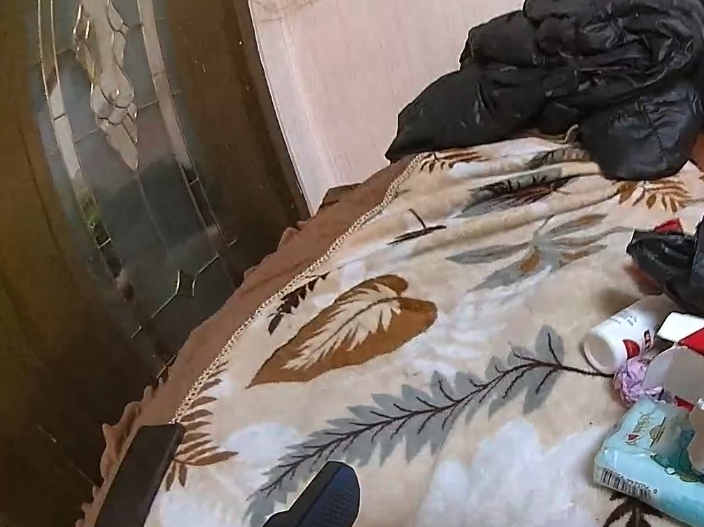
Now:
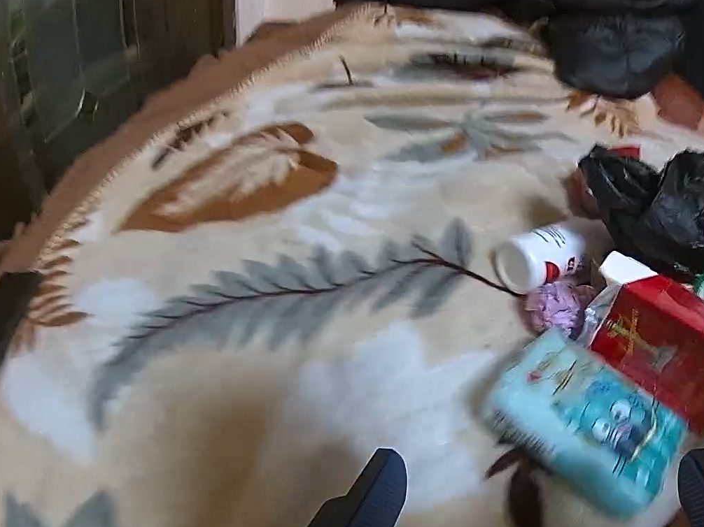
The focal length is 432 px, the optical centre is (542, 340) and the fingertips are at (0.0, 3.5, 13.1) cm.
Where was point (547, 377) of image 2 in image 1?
[643, 435]
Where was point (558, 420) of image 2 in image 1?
[658, 468]
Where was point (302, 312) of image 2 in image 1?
[430, 427]
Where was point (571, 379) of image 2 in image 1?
[663, 432]
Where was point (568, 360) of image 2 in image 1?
[659, 417]
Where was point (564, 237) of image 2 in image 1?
[635, 316]
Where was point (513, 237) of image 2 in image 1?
[593, 328]
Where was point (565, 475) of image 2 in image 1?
[672, 513]
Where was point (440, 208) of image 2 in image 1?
[530, 320]
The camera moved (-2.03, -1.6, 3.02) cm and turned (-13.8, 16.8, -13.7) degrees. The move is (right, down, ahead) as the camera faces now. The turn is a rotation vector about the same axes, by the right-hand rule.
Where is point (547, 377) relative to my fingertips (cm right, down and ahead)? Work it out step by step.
Match in image 1: (643, 435)
Lens distortion: small
With the camera's turn undone = (643, 435) rotated by (13.8, -16.8, 13.7) degrees = (502, 334)
Parallax in x = 502 − 547 = -45 px
Pixels from centre = 502 − 542 = -40 px
Depth = (focal length × move right − pixels from centre × move ahead) ÷ parallax = (432 × (-2.03) − (-40) × 3.02) ÷ (-45) = (-876.96 − (-120.8)) ÷ (-45) = -756.16 ÷ (-45) = 16.8 cm
Right of the camera = (x − centre x) × depth ÷ focal length = (547 − 542) × 16.8 ÷ 432 = 0.2 cm
Down from the camera = (y − centre y) × depth ÷ focal length = (377 − 340) × 16.8 ÷ 432 = 1.4 cm
Offset = (right, down, depth) − fingertips = (0.2, 1.4, 16.8) − (0.0, 3.5, 13.1) = (0.2, -2.1, 3.7) cm
Between the fingers? no
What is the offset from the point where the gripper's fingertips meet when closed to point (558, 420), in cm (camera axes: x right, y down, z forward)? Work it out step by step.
Match in image 1: (658, 468)
Lens distortion: too large to triangulate
Depth by eye ≈ 16.1 cm
Right of the camera = (x − centre x) × depth ÷ focal length = (558 − 542) × 16.1 ÷ 432 = 0.6 cm
Down from the camera = (y − centre y) × depth ÷ focal length = (420 − 340) × 16.1 ÷ 432 = 3.0 cm
Offset = (right, down, depth) − fingertips = (0.6, 3.0, 16.1) − (0.0, 3.5, 13.1) = (0.6, -0.5, 3.0) cm
Between the fingers? no
